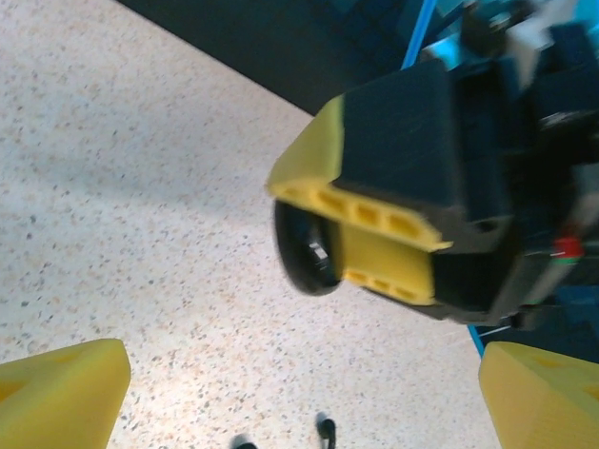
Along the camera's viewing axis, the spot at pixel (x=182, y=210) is 30.6 cm out.
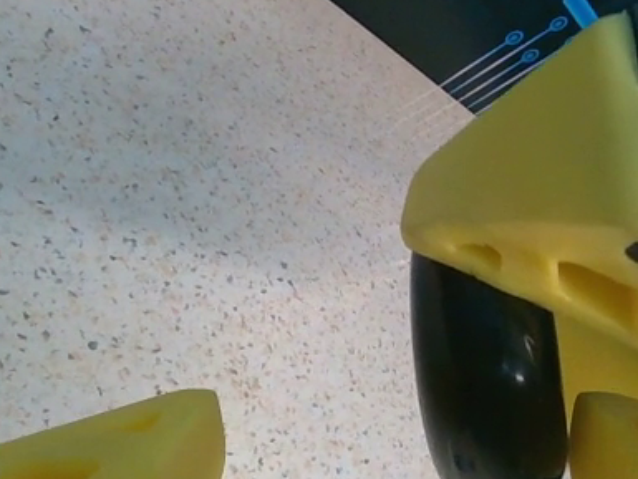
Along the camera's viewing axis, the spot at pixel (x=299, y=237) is 32.9 cm out.
